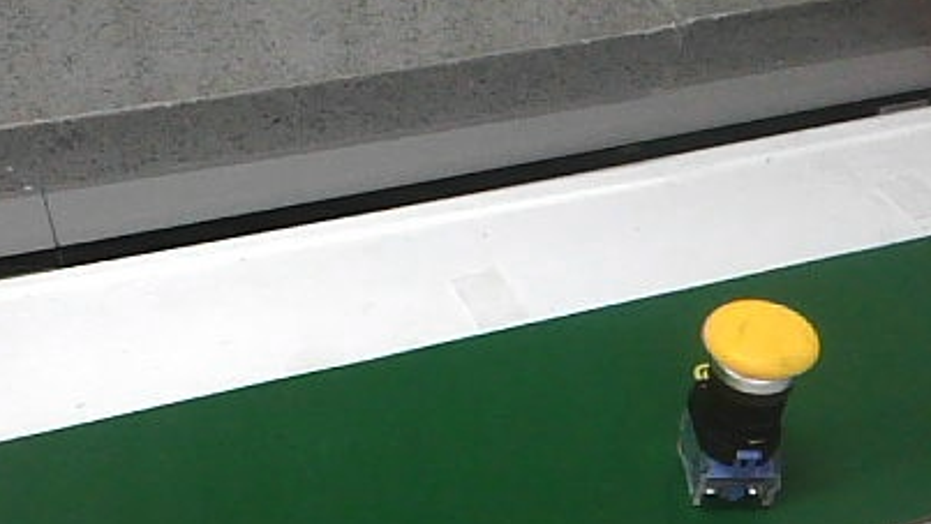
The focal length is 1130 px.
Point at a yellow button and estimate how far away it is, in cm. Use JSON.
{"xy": [758, 340], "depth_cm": 39.4}
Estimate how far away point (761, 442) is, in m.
0.41
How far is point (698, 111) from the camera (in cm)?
71.0
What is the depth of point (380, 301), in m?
0.62
